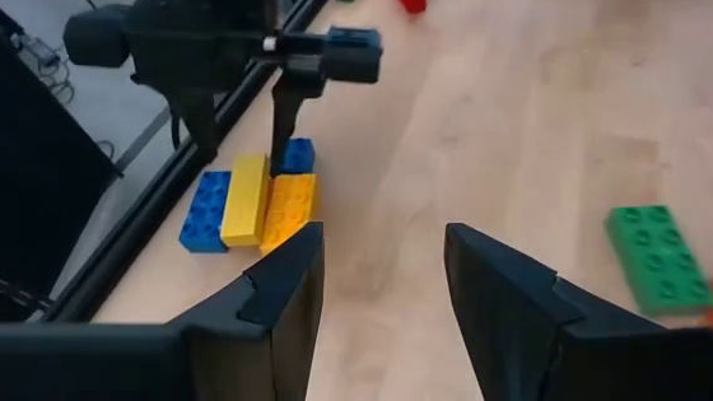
Question: Considering only vertical motion in the image, which direction moves the gripper away from the green block located at (x=658, y=262)?
Answer: Up

Question: Toward which side of the frame must the green block located at (x=658, y=262) be moved to get to the yellow bar located at (x=246, y=205)? Say left or right.
Answer: Left

Question: Does a forward move of 0.2 metres take the gripper's fingertips past the green block located at (x=658, y=262)?
Answer: Yes

